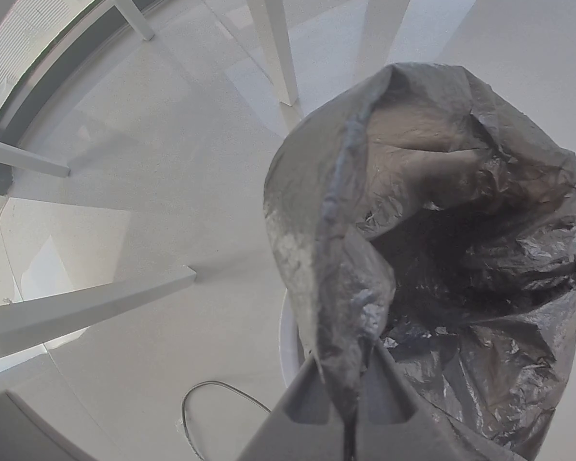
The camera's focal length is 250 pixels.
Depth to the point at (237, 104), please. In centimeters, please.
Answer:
39.2 centimeters
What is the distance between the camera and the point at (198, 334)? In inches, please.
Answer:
16.0 inches
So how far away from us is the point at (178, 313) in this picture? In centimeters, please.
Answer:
40.9 centimeters
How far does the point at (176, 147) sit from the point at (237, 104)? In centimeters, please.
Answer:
12.6 centimeters
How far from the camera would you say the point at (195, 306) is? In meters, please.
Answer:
0.405 meters
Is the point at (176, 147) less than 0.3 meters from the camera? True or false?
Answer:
False
